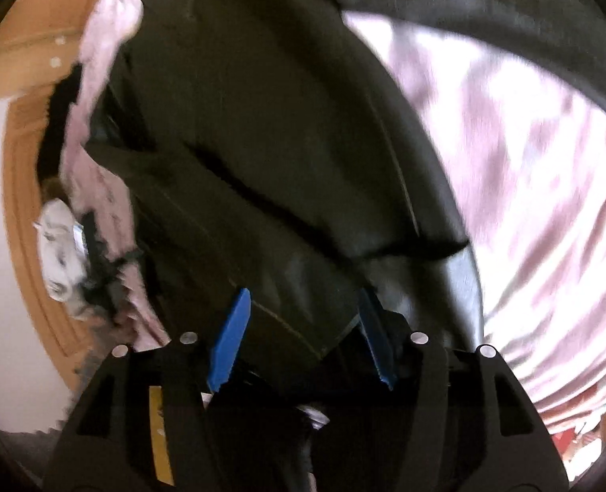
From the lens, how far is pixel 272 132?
0.566ft

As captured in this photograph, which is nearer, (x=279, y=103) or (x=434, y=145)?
(x=434, y=145)

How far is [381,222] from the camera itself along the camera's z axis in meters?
0.158

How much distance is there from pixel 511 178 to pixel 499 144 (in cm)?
2.3

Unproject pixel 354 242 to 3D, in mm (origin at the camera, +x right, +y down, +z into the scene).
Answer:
(36, -2, 173)

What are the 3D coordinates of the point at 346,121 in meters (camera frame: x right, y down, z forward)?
(0.027, -0.079, 0.142)

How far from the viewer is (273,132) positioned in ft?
0.565

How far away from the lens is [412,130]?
12.6 cm

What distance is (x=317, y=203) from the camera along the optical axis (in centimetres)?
17.6

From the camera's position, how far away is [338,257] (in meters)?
0.185

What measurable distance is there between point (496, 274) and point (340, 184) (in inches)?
5.00

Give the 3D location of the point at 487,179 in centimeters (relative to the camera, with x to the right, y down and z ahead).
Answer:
(11.3, -3.9, 11.7)

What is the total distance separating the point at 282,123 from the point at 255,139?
0.028m

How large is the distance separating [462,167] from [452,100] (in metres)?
0.042

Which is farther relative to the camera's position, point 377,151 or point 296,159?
point 296,159

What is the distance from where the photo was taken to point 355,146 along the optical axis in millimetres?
146

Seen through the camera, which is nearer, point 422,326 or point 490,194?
point 490,194

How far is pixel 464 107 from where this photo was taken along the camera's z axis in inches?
4.29

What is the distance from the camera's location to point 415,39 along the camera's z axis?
0.340ft

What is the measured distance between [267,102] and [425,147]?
119 mm
